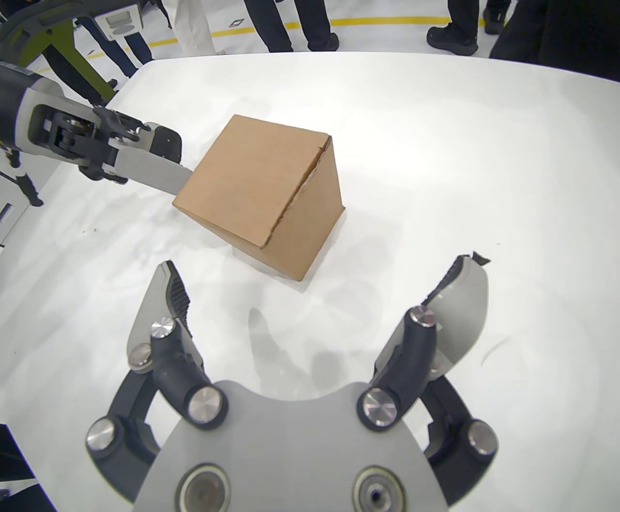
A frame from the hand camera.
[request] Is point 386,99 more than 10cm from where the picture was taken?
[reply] yes
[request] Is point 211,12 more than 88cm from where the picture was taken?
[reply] yes
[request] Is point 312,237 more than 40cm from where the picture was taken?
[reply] no
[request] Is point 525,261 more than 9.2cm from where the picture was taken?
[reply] yes
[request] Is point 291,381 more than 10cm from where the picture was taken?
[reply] yes
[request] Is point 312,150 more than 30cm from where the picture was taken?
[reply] no
